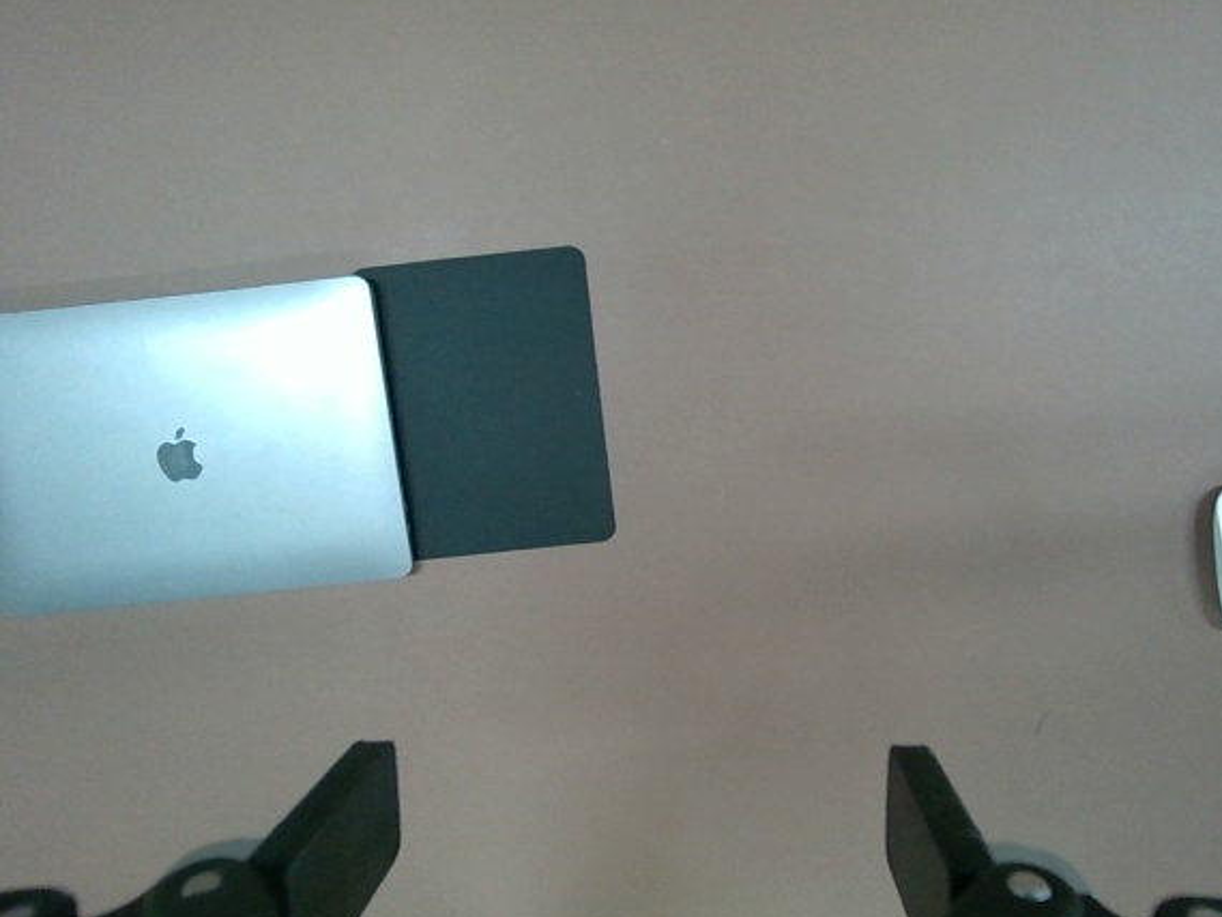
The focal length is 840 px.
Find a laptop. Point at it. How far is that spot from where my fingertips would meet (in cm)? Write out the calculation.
Where the fingertips would meet: pixel (642, 787), depth ≈ 16.4 cm
Laptop: pixel (198, 447), depth ≈ 57.2 cm
Ahead = object depth - fingertip depth = 57.2 - 16.4 = 40.8 cm
Right of the fingertips ≈ -33.3 cm
Down from the fingertips ≈ -8.0 cm
Distance = √(ahead² + right² + down²) = √(40.8² + (-33.3)² + (-8.0)²) = 53.3 cm
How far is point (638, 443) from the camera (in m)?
0.59
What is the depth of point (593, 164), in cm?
56.4
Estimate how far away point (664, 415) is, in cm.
58.8
